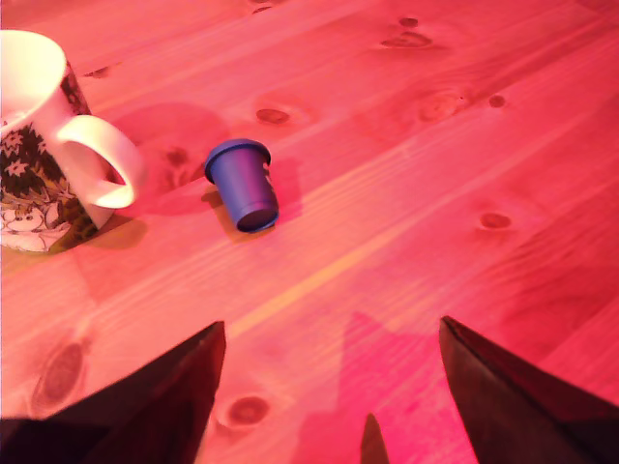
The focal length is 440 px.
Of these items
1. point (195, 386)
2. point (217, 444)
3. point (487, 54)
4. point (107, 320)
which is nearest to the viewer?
point (195, 386)

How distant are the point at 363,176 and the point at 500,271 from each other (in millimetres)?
90

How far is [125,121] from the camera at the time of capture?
0.288 metres

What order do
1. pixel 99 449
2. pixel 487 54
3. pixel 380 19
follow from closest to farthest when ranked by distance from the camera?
pixel 99 449 → pixel 487 54 → pixel 380 19

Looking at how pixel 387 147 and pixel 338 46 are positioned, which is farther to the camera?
pixel 338 46

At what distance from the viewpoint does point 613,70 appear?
313mm

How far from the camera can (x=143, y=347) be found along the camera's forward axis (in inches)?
7.82

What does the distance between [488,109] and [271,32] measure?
17.5cm

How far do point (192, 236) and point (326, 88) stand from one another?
145 mm

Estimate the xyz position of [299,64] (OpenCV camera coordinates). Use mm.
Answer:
(-7, -123, 322)

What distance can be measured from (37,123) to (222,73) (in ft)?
0.538

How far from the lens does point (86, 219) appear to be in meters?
0.224

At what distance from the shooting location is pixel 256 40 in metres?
0.340

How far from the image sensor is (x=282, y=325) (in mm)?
204

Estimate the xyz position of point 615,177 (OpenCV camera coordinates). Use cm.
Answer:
(17.7, -3.2, 25.4)

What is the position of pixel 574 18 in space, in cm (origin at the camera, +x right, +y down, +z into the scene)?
(21.3, -17.1, 35.2)

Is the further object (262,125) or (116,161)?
(262,125)

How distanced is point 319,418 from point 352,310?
5.0 centimetres

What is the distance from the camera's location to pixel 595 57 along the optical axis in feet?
1.056

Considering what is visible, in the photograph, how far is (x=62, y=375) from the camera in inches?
7.55

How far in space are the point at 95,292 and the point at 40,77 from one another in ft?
0.354

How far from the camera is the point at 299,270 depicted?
221 mm

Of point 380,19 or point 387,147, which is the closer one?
point 387,147
